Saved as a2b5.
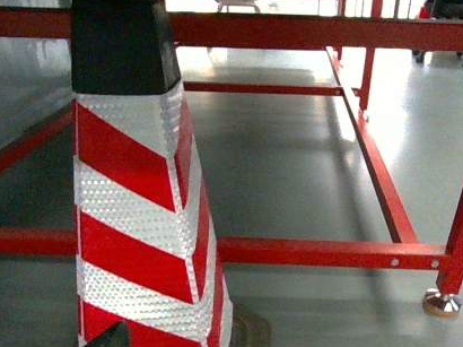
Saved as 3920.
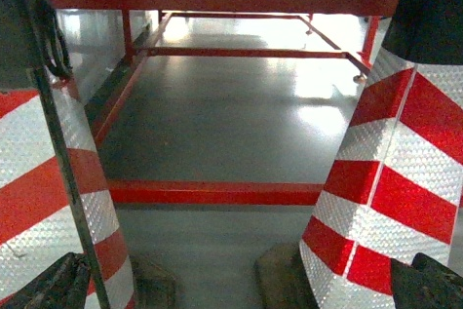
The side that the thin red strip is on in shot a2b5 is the left.
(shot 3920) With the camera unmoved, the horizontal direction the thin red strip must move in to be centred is left.
